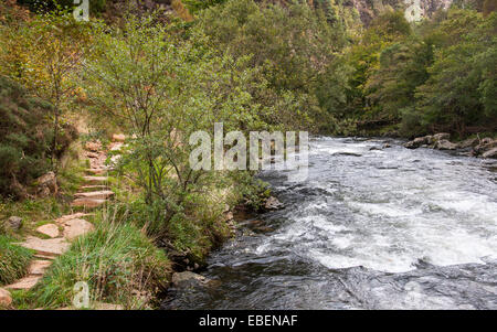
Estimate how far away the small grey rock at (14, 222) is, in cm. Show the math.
Endpoints: (7, 221), (22, 221)
Physical size ≈ 26.2 cm
Apparent size = 22 - 7 = 15 px
Focal length ≈ 300 px
Depth = focal length × physical size / apparent size = 300 × 26.2 / 15 = 524.0 cm
